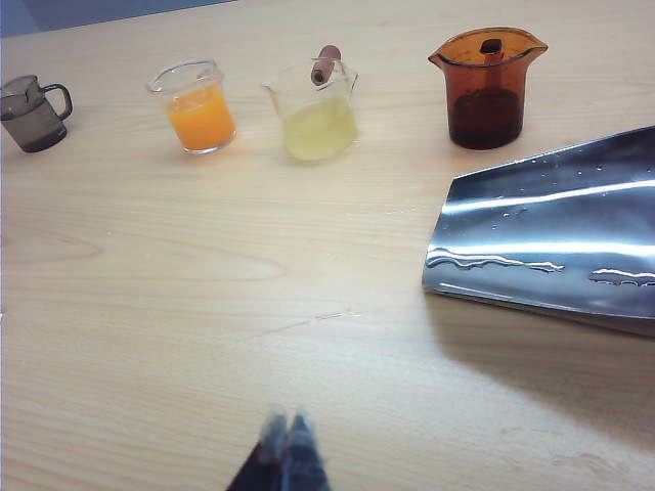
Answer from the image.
Q1. Quick one: depth of the spot at (117, 232)?
A1. about 13.7in

Q2. Say the depth of the spot at (537, 380).
A2. about 7.8in

Q3. the depth at the spot at (417, 279)?
A3. about 9.9in

Q4. Is the spot at (341, 323) less than 23in away from where the picture was taken? Answer yes or no.
A4. yes

Q5. distance from camera to the spot at (607, 353)?
A5. about 7.8in

Q6. Looking at this photo, what's the depth of the spot at (334, 240)?
A6. about 11.4in

